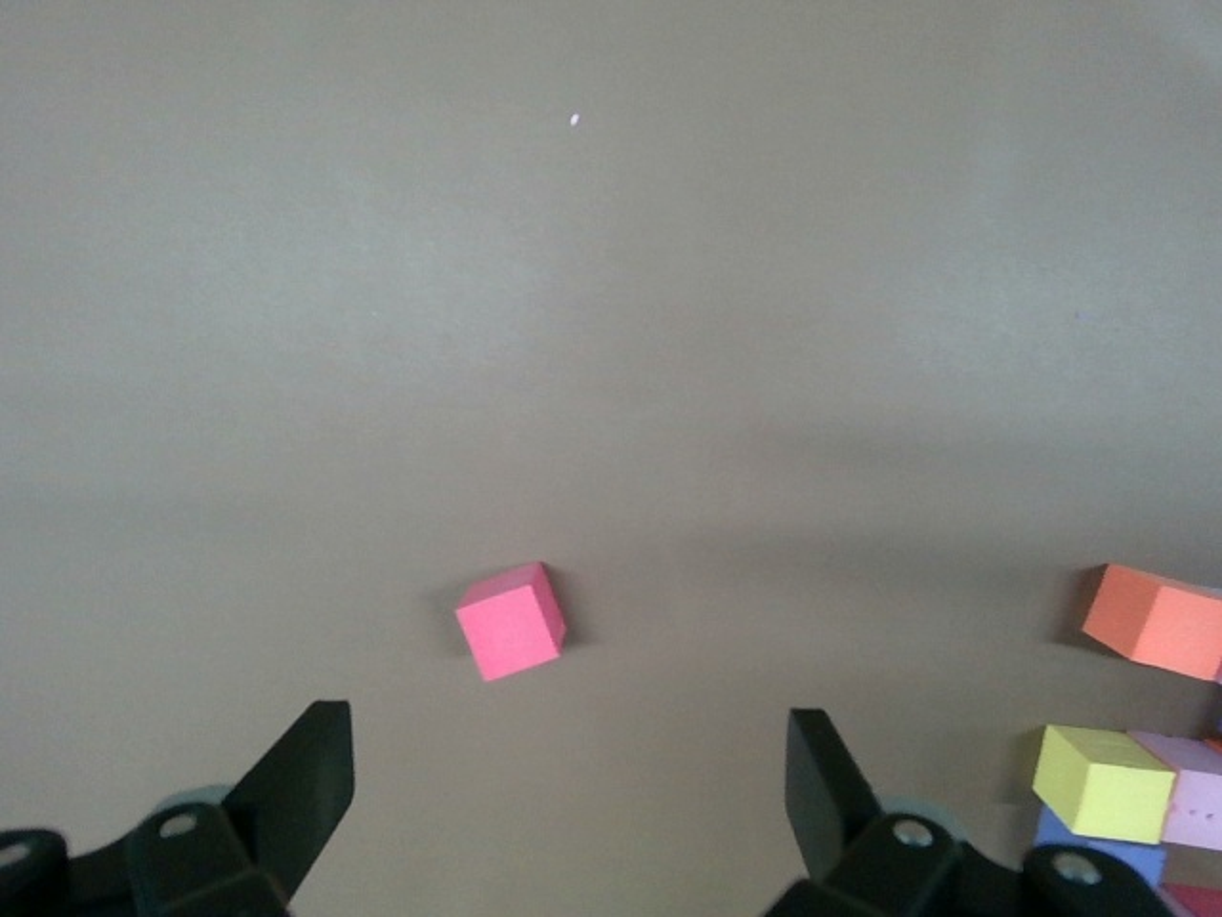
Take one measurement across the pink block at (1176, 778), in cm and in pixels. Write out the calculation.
True span: about 7.9 cm
Endpoints: (1176, 738), (1176, 843)
Span in the image = 843 - 738 = 105 px
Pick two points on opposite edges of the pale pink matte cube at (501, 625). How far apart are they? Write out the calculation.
True span: about 7.1 cm
Endpoints: (467, 638), (557, 605)
Span in the image = sqrt((557 - 467)^2 + (638 - 605)^2) = 96 px
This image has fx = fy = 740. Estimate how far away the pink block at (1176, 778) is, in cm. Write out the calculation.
Depth = focal length * true span / span in the image = 740 * 7.9 / 105 = 55.7 cm
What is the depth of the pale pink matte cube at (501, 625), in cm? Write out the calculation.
Depth = focal length * true span / span in the image = 740 * 7.1 / 96 = 54.7 cm
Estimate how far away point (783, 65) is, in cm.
53.1
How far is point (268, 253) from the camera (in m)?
0.559
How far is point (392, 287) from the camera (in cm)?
56.1
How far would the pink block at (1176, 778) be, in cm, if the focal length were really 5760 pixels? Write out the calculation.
Depth = focal length * true span / span in the image = 5760 * 7.9 / 105 = 433.4 cm
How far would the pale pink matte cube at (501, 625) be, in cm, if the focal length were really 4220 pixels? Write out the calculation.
Depth = focal length * true span / span in the image = 4220 * 7.1 / 96 = 312.1 cm
